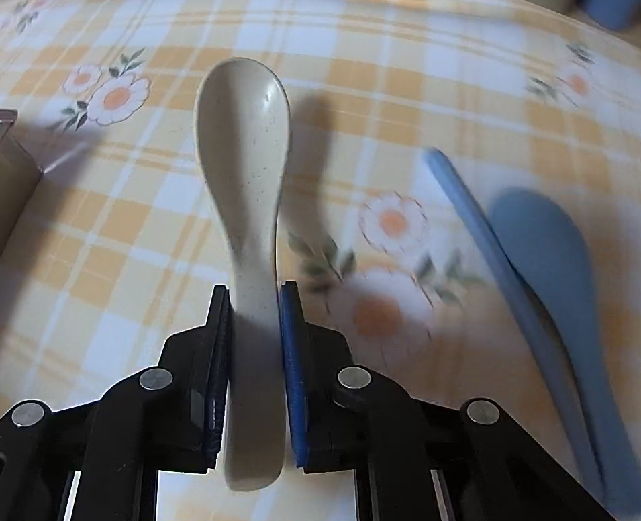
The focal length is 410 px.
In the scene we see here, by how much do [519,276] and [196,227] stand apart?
130 millimetres

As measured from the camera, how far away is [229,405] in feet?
0.34

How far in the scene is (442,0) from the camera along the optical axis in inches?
8.09

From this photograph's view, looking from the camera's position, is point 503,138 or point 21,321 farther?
point 503,138

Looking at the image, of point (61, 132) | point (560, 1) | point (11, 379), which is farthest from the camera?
point (560, 1)

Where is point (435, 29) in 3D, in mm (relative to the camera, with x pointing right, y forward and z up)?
(68, 198, 123)

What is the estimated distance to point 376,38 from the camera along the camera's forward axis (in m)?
0.20

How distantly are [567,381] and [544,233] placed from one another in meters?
0.06

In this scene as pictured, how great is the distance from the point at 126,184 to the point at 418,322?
138 mm

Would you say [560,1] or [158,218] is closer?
[158,218]

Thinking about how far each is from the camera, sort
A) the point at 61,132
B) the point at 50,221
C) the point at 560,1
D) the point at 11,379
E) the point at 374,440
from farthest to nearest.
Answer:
the point at 560,1 > the point at 61,132 > the point at 50,221 > the point at 11,379 > the point at 374,440

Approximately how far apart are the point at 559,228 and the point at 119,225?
7.11 inches

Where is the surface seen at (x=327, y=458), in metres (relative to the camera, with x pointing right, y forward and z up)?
(0.002, 0.072, -0.037)

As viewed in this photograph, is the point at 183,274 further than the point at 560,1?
No

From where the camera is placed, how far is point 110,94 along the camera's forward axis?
196 mm

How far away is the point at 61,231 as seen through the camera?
0.534 feet

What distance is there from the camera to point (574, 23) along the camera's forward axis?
20.4 cm

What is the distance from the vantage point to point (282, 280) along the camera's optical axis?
154mm

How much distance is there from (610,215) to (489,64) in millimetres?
100

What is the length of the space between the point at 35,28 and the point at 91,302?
0.25 meters

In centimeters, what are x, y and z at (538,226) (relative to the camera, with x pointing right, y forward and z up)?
(8.5, 14.4, 1.0)

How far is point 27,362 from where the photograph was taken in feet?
0.46

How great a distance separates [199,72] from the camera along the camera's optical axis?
0.650 feet
